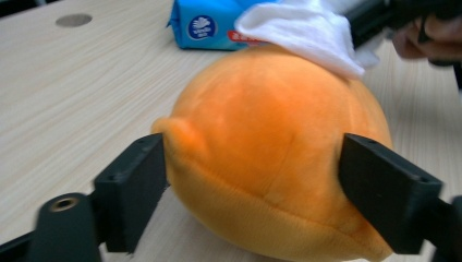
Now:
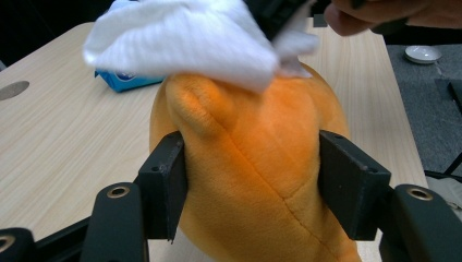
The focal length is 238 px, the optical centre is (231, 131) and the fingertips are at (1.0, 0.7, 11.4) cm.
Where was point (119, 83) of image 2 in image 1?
[187, 40]
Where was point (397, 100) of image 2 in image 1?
[459, 119]
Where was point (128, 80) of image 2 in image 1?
[197, 39]
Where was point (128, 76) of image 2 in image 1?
[197, 35]
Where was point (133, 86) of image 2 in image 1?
[198, 47]
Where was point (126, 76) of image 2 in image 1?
[196, 35]
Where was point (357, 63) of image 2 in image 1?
[424, 84]
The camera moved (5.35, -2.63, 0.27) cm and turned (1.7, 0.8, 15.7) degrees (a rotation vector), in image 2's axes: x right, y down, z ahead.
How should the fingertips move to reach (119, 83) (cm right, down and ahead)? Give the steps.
In image 1: (187, 40)
Lens distortion: small
Corrected for the turn = (187, 40) rotated by (-1.7, -0.8, -15.7) degrees = (162, 63)
Parallax in x = 162 - 119 = 43 px
Pixels from centre = 162 - 231 = -69 px
Depth = (focal length * move right - pixels from centre * move ahead) / parallax = (238 * 5.35 - (-69) * 0.27) / 43 = (1273.3 - (-18.63)) / 43 = 1291.93 / 43 = 30.0 cm
Right of the camera = (x - centre x) * depth / focal length = (119 - 231) * 30.0 / 238 = -14.1 cm
Down from the camera = (y - centre y) * depth / focal length = (83 - 131) * 30.0 / 238 = -6.1 cm
From the fingertips = (right, down, depth) - fingertips = (-14.1, -6.1, 30.0) - (1.0, 0.7, 11.4) = (-15.1, -6.8, 18.6) cm
Would the fingertips close on that exact spot? no
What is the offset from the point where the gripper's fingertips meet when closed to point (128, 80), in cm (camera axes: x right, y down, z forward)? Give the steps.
In image 1: (197, 39)
Lens distortion: small
Corrected for the turn = (197, 39) rotated by (-1.7, -0.8, -15.7) degrees = (171, 60)
Parallax in x = 171 - 128 = 43 px
Pixels from centre = 171 - 231 = -60 px
Depth = (focal length * move right - pixels from centre * move ahead) / parallax = (238 * 5.35 - (-60) * 0.27) / 43 = (1273.3 - (-16.2)) / 43 = 1289.5 / 43 = 30.0 cm
Right of the camera = (x - centre x) * depth / focal length = (128 - 231) * 30.0 / 238 = -13.0 cm
Down from the camera = (y - centre y) * depth / focal length = (80 - 131) * 30.0 / 238 = -6.4 cm
From the fingertips = (right, down, depth) - fingertips = (-13.0, -6.4, 30.0) - (1.0, 0.7, 11.4) = (-14.0, -7.1, 18.6) cm
Would the fingertips close on that exact spot? no
